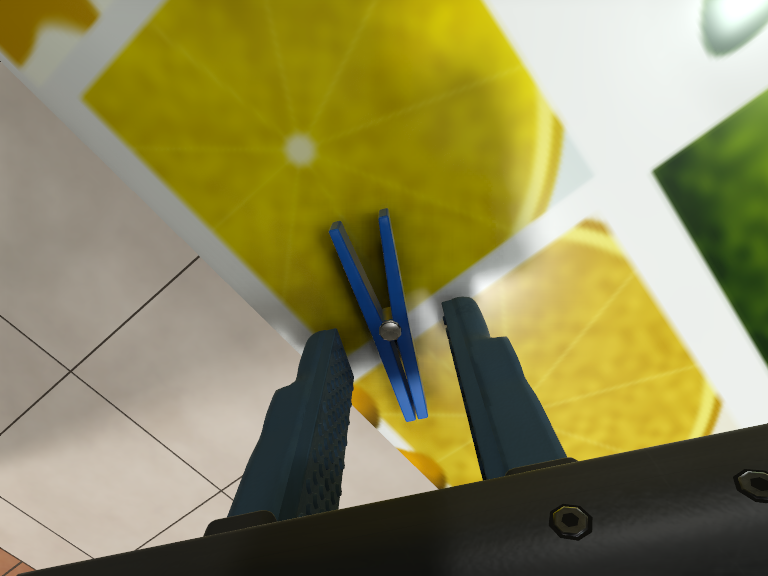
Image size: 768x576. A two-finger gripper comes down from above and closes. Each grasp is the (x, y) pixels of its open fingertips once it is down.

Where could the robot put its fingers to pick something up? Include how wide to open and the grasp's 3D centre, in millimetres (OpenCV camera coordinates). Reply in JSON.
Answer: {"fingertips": [[335, 327], [443, 309]], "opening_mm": 36, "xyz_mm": [2, 10, 153]}

